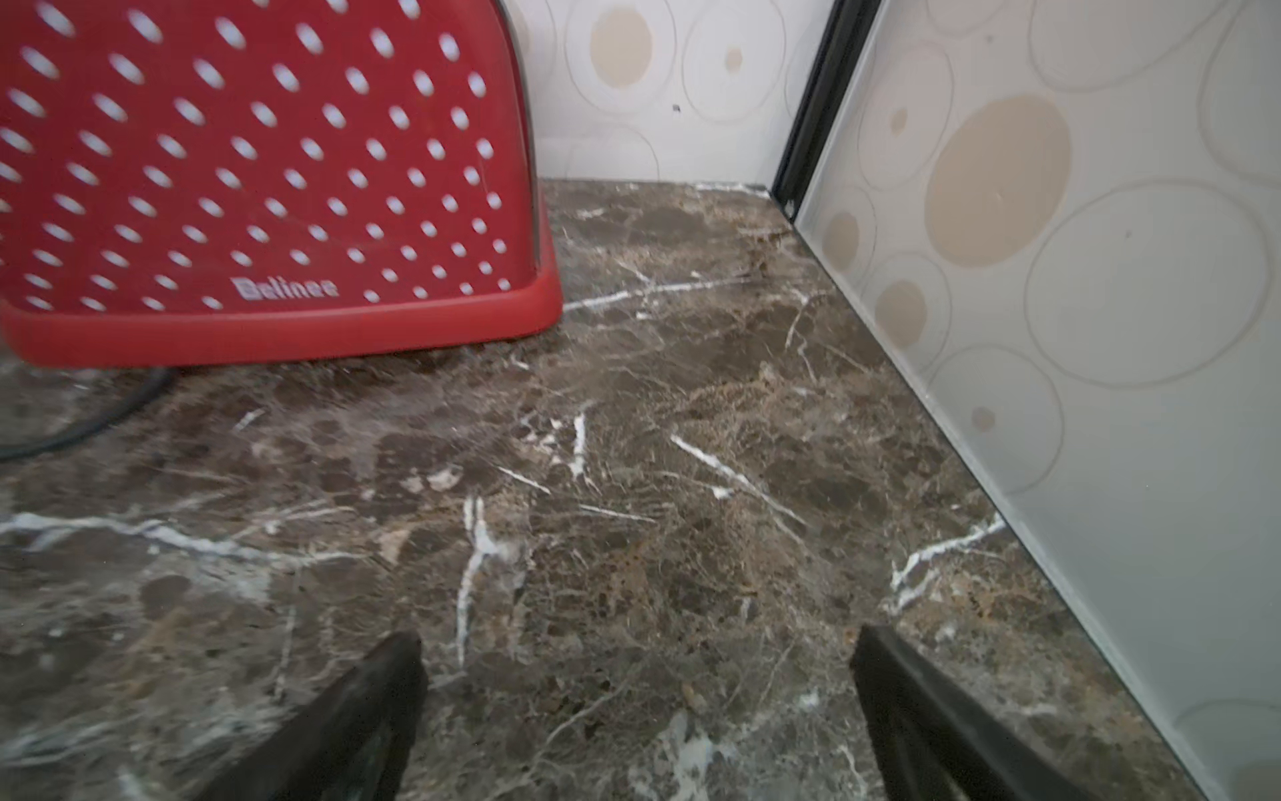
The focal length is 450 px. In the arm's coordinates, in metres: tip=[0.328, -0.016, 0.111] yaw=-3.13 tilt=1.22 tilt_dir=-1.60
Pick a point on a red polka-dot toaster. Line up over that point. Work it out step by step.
Red polka-dot toaster: at (263, 173)
Where the gripper would land: (611, 737)
Gap right in the picture ≈ -0.162 m
Gap up in the picture ≈ 0.163 m
Picture right, in the arm's axes = (cos(yaw), sin(yaw)) = (cos(-3.13), sin(-3.13)) = (-1.000, -0.012)
Picture up, in the arm's axes = (-sin(yaw), cos(yaw)) = (0.012, -1.000)
Move = gap right × picture right + gap up × picture up = -0.162 × (-1.000, -0.012) + 0.163 × (0.012, -1.000) = (0.164, -0.161) m
New position = tip + move = (0.328, -0.016) + (0.164, -0.161) = (0.492, -0.177) m
Length of the move = √(0.164² + (-0.161)²) = 0.230 m
Lined up to begin with (within 0.02 m)? 0.230 ≥ 0.02, so no
